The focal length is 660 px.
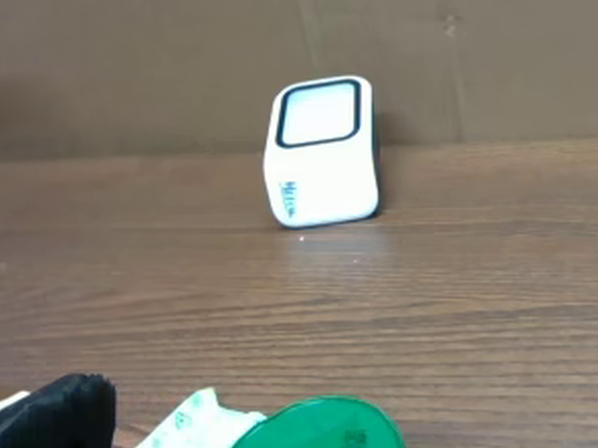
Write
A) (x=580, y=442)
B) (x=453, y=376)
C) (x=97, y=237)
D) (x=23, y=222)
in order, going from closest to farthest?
(x=580, y=442) → (x=453, y=376) → (x=97, y=237) → (x=23, y=222)

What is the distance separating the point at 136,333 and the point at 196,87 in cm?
34.9

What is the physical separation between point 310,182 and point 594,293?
0.787ft

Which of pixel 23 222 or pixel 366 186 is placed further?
pixel 23 222

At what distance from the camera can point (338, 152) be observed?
0.524 m

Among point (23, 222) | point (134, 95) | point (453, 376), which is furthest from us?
point (134, 95)

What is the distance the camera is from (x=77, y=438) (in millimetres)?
97

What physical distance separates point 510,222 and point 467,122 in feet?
0.572

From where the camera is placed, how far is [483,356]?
1.202 ft

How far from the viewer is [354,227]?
21.07 inches

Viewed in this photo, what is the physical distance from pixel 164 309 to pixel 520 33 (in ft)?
1.229

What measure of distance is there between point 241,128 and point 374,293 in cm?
35.7

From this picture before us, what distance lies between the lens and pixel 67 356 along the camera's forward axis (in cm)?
48.2

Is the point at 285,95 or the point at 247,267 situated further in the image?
the point at 285,95

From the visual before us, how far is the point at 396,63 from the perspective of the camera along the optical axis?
2.052 feet

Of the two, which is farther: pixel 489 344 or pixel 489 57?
pixel 489 57

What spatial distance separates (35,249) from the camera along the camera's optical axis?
2.139 feet

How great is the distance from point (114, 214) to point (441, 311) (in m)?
0.379

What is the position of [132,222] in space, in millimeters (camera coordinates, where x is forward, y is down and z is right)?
(651, -2, -150)

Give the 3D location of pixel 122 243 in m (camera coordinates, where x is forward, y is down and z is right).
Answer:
(0.616, 0.015, -0.150)

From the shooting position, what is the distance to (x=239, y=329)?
45.3 cm

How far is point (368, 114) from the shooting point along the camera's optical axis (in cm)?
54.6

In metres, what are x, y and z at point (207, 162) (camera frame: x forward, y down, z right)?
(0.750, -0.069, -0.097)
